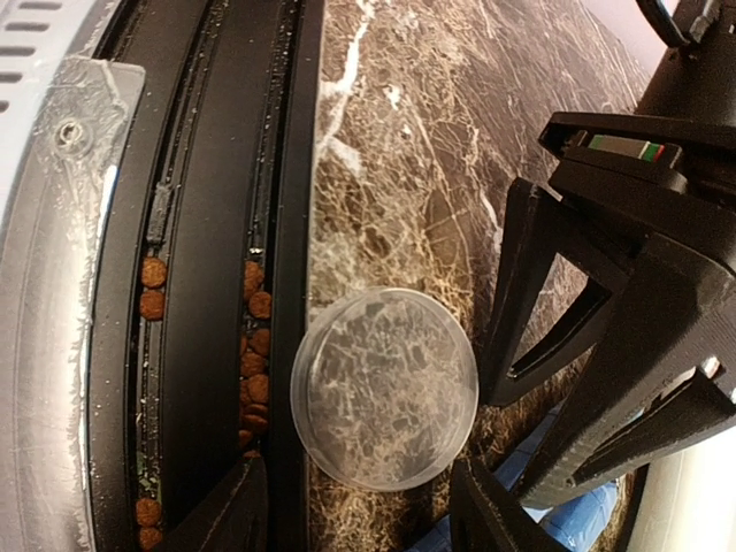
Checking the spot at pixel column 564, row 451 against the spot at pixel column 409, row 168, the farther from the camera turns out to be the spot at pixel column 409, row 168.
Between the spot at pixel column 475, row 89 and the spot at pixel column 115, row 512, the greater distance from the camera belongs to the spot at pixel column 475, row 89.
Measured from the camera, the farther of the spot at pixel column 86, row 414 and the spot at pixel column 217, row 309 is the spot at pixel column 217, row 309.
Straight-line distance, the spot at pixel column 217, row 309 to the spot at pixel column 672, row 85: 13.6 centimetres.
